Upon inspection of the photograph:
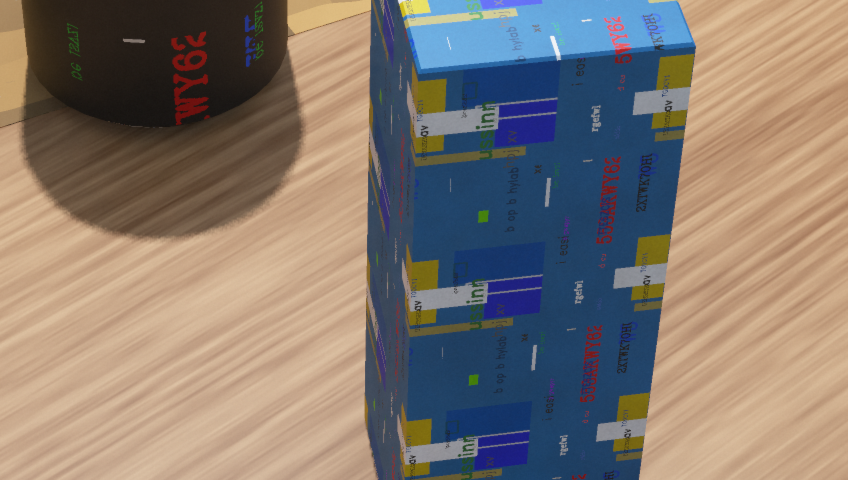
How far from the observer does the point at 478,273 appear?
0.648 m

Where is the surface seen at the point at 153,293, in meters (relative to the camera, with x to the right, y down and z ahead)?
(-0.085, 0.017, 0.812)

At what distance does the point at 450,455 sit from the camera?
0.695 m

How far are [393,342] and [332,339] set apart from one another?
0.110 meters

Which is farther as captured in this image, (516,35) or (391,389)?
(391,389)

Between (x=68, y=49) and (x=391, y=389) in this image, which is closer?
(x=391, y=389)

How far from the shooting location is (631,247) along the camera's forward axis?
651 mm

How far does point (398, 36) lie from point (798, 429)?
22.4 cm

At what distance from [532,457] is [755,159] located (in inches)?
7.91

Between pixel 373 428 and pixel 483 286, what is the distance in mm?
118

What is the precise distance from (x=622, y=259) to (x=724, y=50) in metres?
0.266

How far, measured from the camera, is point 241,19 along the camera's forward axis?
33.17 inches

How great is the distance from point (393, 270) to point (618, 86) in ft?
0.313

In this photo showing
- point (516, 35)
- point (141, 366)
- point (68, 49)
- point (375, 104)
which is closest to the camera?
point (516, 35)

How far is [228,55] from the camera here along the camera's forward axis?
0.849 metres

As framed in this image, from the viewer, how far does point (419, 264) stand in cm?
64.1

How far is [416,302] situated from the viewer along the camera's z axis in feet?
2.135

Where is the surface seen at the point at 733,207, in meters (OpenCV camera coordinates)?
(0.102, -0.011, 0.847)

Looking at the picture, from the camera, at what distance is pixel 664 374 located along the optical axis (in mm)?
793

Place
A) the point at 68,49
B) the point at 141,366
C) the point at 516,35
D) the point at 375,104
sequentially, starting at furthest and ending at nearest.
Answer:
the point at 68,49
the point at 141,366
the point at 375,104
the point at 516,35

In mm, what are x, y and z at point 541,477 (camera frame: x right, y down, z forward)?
(32, 65, 709)

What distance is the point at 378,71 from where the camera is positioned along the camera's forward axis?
0.663 metres

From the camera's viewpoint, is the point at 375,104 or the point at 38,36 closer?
the point at 375,104
